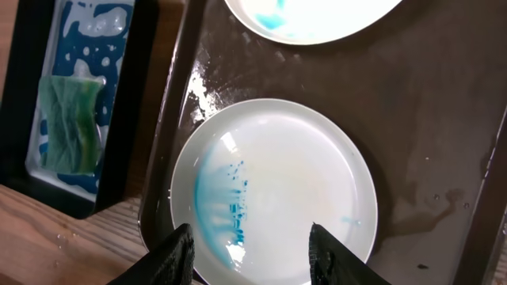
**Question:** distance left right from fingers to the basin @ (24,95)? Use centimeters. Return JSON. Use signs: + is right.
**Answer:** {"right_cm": -29.9}

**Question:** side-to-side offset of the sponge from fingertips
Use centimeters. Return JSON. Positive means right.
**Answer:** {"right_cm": -21.0}

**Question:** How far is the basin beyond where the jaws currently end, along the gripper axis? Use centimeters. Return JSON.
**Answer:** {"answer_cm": 25.4}

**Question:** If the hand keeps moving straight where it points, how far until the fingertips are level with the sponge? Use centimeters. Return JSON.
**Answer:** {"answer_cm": 20.5}

